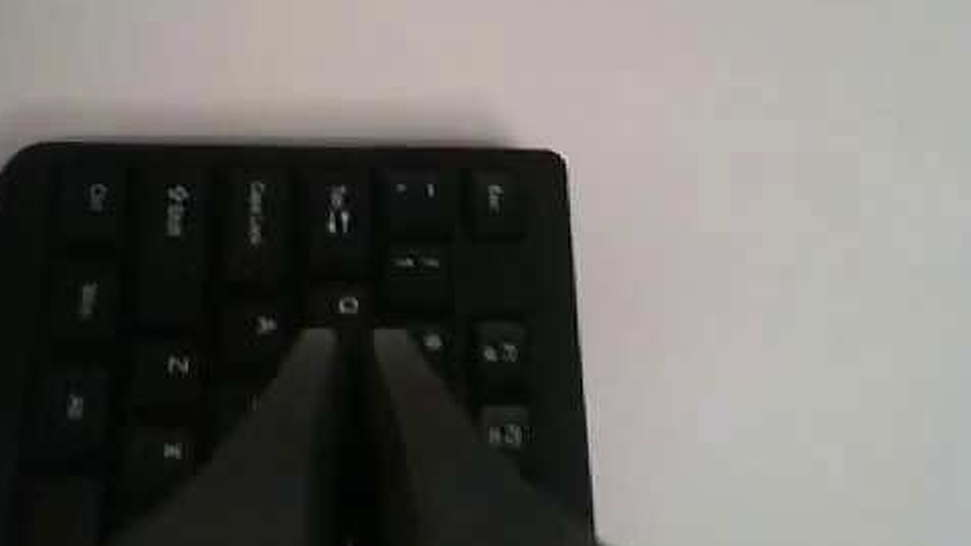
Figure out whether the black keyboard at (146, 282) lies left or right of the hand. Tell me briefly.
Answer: Looks like left.
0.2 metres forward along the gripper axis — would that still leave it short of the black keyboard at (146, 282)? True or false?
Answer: False
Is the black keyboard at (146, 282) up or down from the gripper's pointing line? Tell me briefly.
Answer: You'd move down.
